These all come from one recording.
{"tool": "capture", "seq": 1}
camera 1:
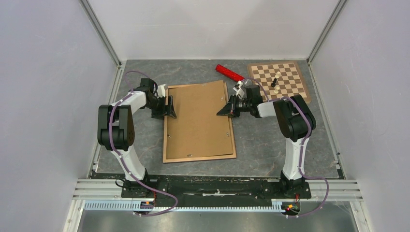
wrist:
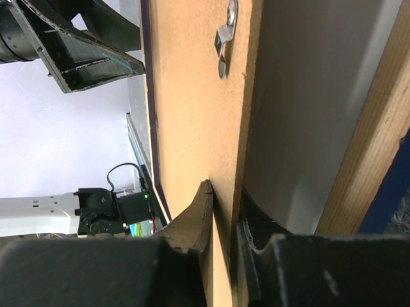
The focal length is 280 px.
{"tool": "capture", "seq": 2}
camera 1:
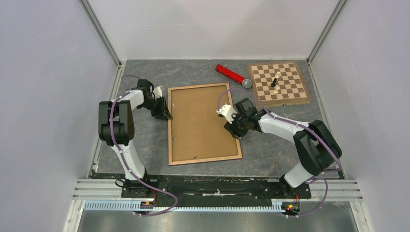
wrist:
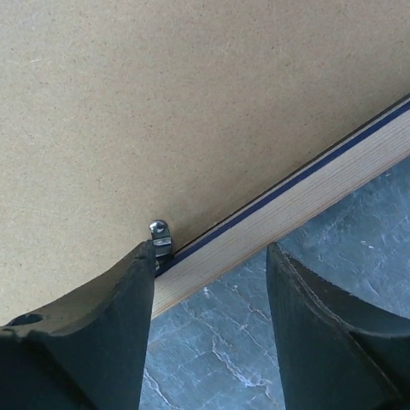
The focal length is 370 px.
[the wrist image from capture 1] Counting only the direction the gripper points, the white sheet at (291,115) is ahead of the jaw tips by 21 millimetres.
